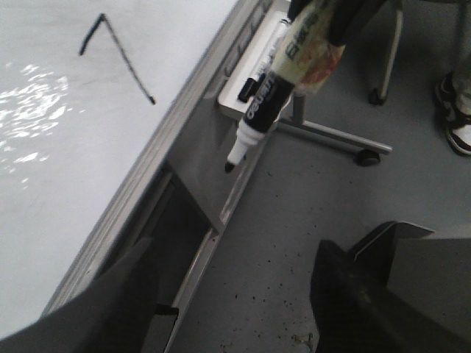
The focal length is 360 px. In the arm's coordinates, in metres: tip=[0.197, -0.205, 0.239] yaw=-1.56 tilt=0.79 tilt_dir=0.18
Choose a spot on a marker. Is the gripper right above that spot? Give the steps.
Marker: pixel (295, 56)
Spot straight below the gripper: (281, 317)
Offset right in the image ≈ 0.024 m
Offset up in the image ≈ 0.091 m
Image right, in the arm's axes = (cos(yaw), sin(yaw)) = (cos(-1.56), sin(-1.56)) = (0.011, -1.000)
Image up, in the arm's axes = (-sin(yaw), cos(yaw)) = (1.000, 0.011)
Move = offset right × image right + offset up × image up = 0.024 × (0.011, -1.000) + 0.091 × (1.000, 0.011) = (0.091, -0.023) m
Goal = tip + move = (0.197, -0.205) + (0.091, -0.023) = (0.288, -0.228) m
Distance to move = √(0.091² + (-0.023)²) = 0.094 m
Lined up (within 0.02 m)? 0.094 ≥ 0.02, so no
